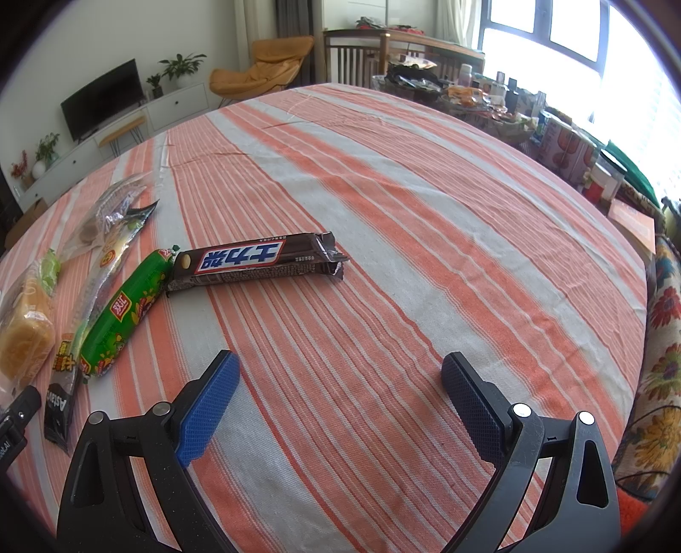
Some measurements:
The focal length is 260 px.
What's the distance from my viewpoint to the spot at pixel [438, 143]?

10.4 inches

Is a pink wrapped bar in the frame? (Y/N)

N

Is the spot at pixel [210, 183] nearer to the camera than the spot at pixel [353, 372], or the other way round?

the spot at pixel [353, 372]

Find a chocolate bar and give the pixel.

[256, 261]

